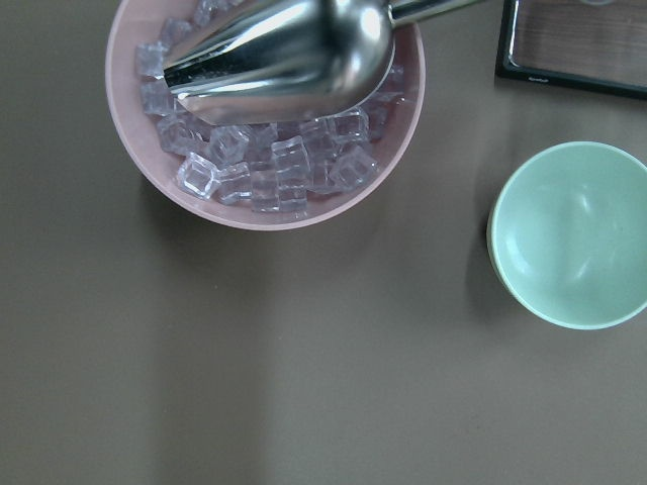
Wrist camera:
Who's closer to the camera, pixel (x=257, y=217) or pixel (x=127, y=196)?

It looks like pixel (x=257, y=217) is nearer.

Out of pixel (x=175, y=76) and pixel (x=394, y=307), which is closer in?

Pixel (x=175, y=76) is the nearer one.

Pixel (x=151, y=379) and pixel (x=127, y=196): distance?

They're about 15.0 centimetres apart.

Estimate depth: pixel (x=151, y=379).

Depth: 37.9 centimetres.

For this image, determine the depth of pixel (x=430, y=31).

About 39.5 centimetres.

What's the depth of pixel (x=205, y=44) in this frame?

The camera is 29.3 centimetres from pixel (x=205, y=44).

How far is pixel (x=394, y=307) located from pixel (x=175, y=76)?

My estimate is 23.9 centimetres.

